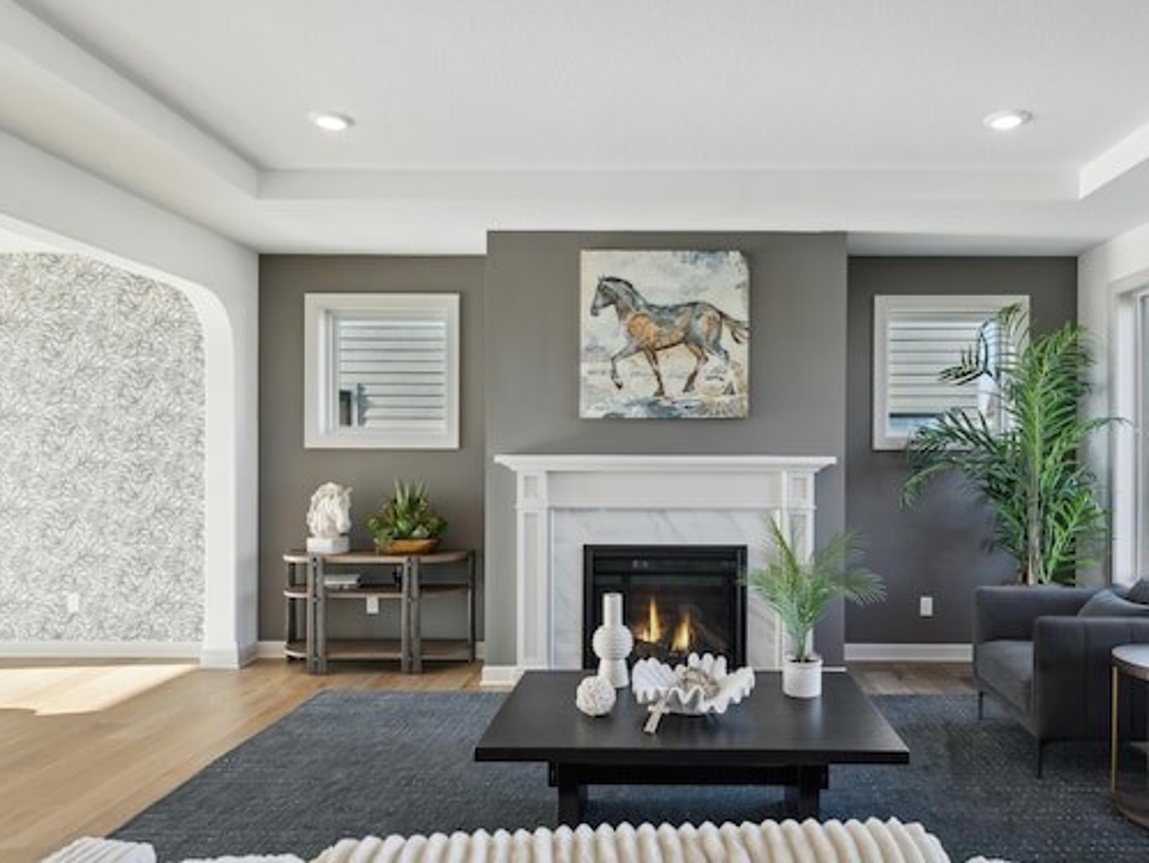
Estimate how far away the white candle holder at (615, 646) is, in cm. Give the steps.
Edges: (613, 592), (613, 687)
Real size ≈ 33.6 cm
Apparent size = 687 − 592 = 95 px
Focal length ≈ 810 px
Depth = focal length × real size / apparent size = 810 × 33.6 / 95 = 286.5 cm
